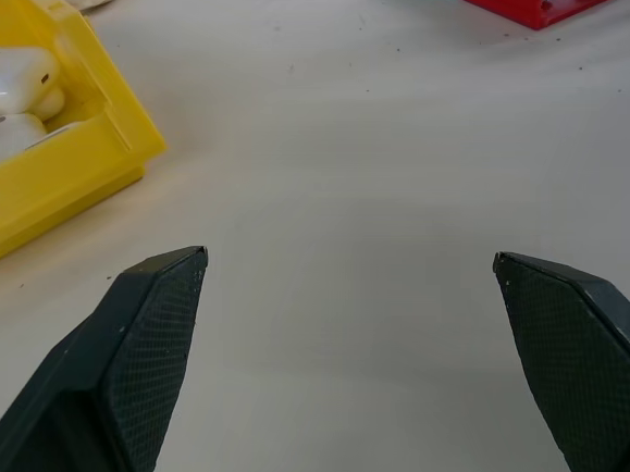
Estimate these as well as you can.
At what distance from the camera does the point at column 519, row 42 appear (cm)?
25.8 cm.
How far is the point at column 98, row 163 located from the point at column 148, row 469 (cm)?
16.4 cm.
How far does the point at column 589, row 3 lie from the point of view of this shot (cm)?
26.7 cm.
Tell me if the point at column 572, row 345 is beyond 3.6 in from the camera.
No.
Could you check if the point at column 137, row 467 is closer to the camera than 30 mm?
No.
